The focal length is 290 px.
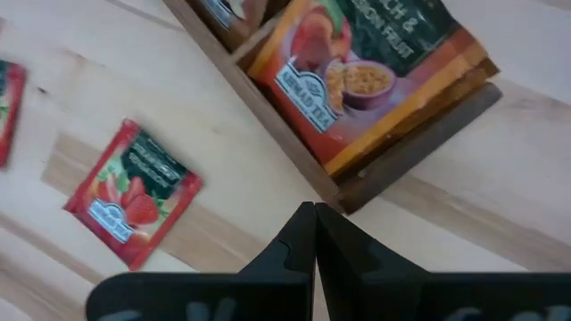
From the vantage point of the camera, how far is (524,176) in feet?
0.497

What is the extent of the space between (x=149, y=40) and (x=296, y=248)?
174mm

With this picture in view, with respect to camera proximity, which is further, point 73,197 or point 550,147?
point 73,197

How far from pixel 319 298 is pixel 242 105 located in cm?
12.1

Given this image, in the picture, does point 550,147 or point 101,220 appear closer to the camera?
point 550,147

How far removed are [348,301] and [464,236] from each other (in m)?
0.122

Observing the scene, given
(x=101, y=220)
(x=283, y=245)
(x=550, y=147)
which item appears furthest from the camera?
(x=101, y=220)

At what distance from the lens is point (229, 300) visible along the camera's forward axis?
1.44 inches

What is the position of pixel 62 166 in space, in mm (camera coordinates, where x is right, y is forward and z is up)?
(-148, 191, -2)

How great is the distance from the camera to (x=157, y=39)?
0.181m

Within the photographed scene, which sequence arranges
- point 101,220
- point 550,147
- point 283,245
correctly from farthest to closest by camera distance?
1. point 101,220
2. point 550,147
3. point 283,245

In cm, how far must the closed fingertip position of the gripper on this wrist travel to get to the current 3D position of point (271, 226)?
6.6

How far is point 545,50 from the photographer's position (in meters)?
0.150

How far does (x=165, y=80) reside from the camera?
180 millimetres

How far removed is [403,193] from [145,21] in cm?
18.9

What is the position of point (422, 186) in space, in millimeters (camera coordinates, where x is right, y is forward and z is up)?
(76, 158, -13)

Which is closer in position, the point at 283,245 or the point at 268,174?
the point at 283,245

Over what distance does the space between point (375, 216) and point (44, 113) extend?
22.4cm

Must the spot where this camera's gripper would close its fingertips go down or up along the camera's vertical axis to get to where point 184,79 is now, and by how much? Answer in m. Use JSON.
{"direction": "up", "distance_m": 0.070}

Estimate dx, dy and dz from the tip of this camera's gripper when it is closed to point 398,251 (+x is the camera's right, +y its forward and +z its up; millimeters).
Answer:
(53, 52, -31)

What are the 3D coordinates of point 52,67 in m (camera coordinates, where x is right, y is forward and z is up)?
(-0.156, 0.193, 0.065)

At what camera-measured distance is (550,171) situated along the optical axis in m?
0.150

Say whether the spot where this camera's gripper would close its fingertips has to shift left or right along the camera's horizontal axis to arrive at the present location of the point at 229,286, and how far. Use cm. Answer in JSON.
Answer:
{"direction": "left", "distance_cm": 1.7}

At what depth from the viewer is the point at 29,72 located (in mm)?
195

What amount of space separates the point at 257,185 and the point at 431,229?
0.100 metres

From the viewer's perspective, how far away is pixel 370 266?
0.061 m

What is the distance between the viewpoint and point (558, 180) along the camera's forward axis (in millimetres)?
149
